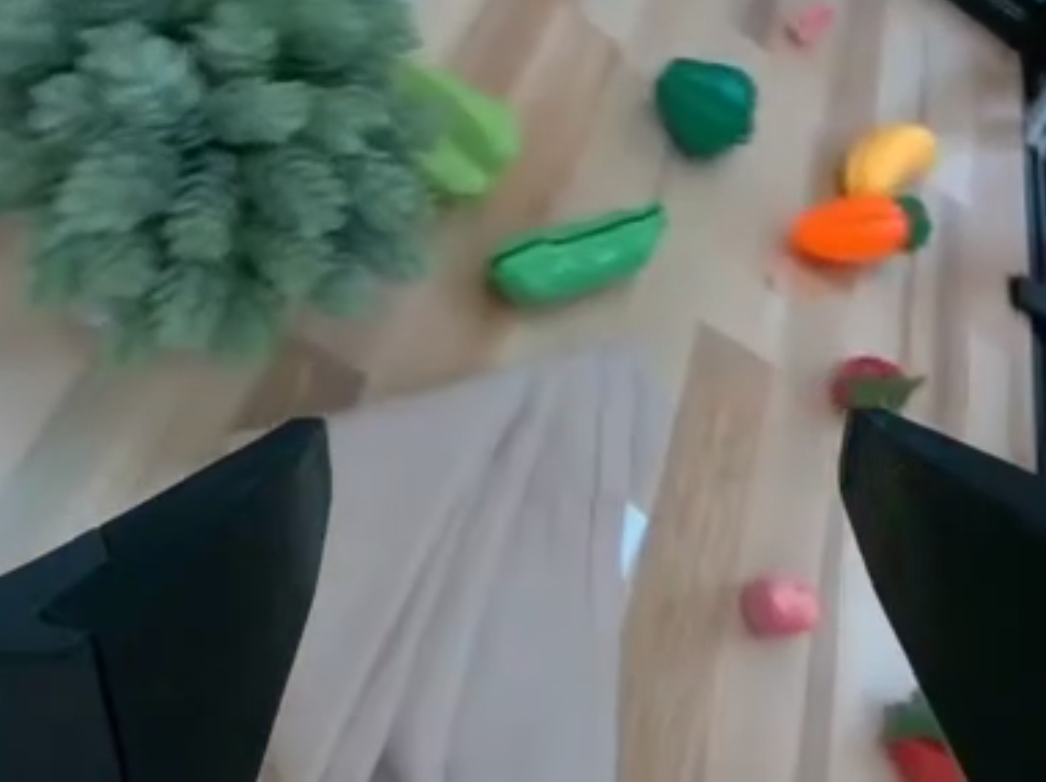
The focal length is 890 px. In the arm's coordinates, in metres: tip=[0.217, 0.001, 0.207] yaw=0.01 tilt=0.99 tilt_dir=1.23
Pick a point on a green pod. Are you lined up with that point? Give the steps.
Green pod: pixel (561, 262)
Where the gripper would land if it went straight down: (213, 688)
Error right in the image ≈ 0.110 m
Error up in the image ≈ 0.170 m
Image right, in the arm's axes = (cos(yaw), sin(yaw)) = (cos(0.01), sin(0.01)) = (1.000, 0.010)
Image up, in the arm's axes = (-sin(yaw), cos(yaw)) = (-0.010, 1.000)
Move = error right * image right + error up * image up = 0.110 * (1.000, 0.010) + 0.170 * (-0.010, 1.000) = (0.108, 0.171) m
New position = tip + move = (0.217, 0.001) + (0.108, 0.171) = (0.325, 0.172) m
Distance to move = sqrt(0.108^2 + 0.171^2) = 0.202 m
Lined up (within 0.02 m)? 0.202 >= 0.02, so no
